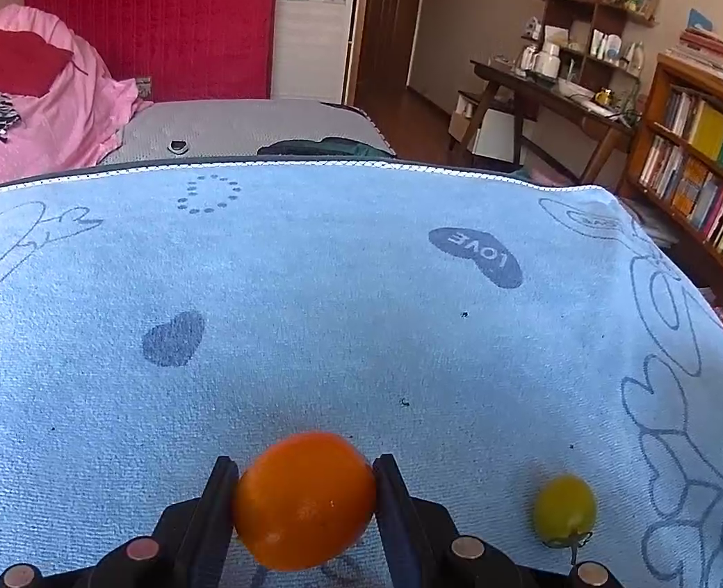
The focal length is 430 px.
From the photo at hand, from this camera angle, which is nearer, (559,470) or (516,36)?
(559,470)

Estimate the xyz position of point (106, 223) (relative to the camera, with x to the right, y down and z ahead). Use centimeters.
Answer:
(-17.7, -5.6, 26.3)

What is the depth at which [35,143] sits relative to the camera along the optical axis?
853 mm

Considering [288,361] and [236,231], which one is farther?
[236,231]

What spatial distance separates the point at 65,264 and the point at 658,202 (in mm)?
1789

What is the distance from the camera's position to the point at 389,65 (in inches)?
187.71

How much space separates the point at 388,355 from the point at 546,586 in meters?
0.150

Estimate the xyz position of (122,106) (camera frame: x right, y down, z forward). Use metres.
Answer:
(-0.990, -0.861, 1.525)

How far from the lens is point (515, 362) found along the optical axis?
8.77 inches

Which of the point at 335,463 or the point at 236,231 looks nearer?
the point at 335,463

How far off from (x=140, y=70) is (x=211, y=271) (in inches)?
110.85

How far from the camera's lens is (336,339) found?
0.213 meters

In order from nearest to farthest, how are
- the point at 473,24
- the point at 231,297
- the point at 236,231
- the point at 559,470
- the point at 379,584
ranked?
the point at 379,584 → the point at 559,470 → the point at 231,297 → the point at 236,231 → the point at 473,24

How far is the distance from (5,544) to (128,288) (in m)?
0.151

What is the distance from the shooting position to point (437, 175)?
424mm

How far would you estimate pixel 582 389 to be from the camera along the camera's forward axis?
216mm

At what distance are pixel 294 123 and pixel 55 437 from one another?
5.513 ft

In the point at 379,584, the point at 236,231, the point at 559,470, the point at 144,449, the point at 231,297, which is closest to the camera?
the point at 379,584

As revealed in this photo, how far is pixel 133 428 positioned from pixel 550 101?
6.517 ft

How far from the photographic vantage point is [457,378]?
0.207m

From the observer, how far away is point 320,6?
8.531ft

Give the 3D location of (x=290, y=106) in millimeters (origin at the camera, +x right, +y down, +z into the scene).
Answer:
(-306, -903, 1888)

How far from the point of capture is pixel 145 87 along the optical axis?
7.564 feet
